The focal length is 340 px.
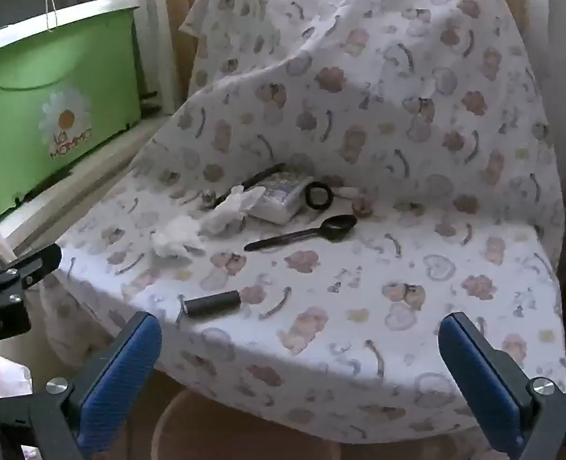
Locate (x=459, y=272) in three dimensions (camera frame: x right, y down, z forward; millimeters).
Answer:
(164, 41, 281)

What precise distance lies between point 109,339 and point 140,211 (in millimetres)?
262

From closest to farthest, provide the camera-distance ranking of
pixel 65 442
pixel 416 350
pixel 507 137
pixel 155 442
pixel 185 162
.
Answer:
pixel 65 442 < pixel 416 350 < pixel 507 137 < pixel 155 442 < pixel 185 162

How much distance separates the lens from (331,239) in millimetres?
336

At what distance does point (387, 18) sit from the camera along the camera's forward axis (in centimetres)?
33.1

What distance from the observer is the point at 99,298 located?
1.010 ft

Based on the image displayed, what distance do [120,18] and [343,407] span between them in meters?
0.689

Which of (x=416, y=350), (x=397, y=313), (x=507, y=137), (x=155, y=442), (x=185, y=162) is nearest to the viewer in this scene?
(x=416, y=350)

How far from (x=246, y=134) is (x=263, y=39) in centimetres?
16.8

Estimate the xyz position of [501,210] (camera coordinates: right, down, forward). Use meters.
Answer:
(0.256, -0.021, 0.333)

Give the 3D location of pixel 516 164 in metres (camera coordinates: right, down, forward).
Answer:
(0.264, -0.073, 0.307)

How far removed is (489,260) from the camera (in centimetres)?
28.4

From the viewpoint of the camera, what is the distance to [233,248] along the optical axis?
1.111ft

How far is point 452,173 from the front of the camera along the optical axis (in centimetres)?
33.3

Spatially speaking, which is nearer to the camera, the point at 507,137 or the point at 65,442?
the point at 65,442

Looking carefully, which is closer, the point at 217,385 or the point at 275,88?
the point at 217,385

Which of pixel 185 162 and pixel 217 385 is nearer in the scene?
pixel 217 385

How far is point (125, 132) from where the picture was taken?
2.005 ft

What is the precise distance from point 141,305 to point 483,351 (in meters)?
0.281

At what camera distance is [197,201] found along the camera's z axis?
1.369 ft

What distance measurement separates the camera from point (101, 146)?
0.571 m

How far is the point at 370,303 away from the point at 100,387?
23.2 centimetres

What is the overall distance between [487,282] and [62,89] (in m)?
0.649
